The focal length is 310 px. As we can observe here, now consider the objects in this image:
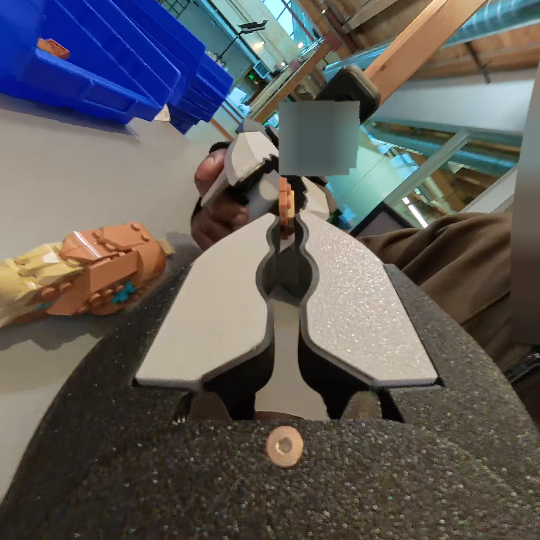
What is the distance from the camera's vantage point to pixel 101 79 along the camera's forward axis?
11.61 inches

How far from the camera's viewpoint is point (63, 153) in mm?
260

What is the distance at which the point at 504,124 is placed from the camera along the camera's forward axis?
2.424m

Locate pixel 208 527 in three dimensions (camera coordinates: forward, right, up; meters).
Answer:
(0.046, -0.008, -0.034)

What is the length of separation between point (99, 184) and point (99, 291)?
6.30 inches

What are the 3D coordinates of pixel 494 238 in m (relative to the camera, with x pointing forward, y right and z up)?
(0.326, 0.254, 0.038)

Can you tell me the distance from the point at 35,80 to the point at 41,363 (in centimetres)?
23.4

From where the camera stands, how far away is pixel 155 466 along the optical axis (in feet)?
0.172

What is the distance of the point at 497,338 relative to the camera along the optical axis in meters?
0.286

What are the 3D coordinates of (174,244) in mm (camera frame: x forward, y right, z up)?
(295, -89, 27)

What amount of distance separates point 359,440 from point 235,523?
2.2 centimetres

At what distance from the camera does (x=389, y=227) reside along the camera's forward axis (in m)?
0.973

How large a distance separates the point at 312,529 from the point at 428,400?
3.1cm

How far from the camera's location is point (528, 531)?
0.043 meters

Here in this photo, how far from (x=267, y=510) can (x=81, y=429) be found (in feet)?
0.121

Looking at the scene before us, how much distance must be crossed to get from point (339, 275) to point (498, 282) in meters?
0.307

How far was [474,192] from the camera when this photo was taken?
4.042 m

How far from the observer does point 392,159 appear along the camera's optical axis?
13.066ft
